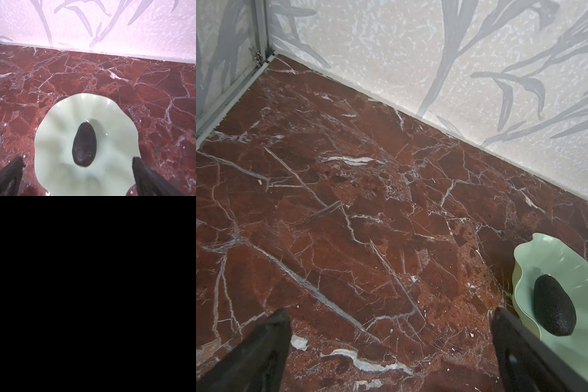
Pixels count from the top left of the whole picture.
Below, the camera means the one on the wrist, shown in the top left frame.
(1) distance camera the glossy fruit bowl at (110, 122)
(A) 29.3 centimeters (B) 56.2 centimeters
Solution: (A)
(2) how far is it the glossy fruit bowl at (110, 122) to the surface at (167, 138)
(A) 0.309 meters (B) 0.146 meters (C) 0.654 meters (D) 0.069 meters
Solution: (B)
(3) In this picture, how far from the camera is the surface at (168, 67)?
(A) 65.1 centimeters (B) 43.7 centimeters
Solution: (B)
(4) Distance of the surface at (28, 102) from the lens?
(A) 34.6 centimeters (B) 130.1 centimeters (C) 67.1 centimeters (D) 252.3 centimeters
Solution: (A)
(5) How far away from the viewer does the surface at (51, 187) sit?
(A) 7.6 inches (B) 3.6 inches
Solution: (A)
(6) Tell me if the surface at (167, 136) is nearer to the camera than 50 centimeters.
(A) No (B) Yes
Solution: (B)
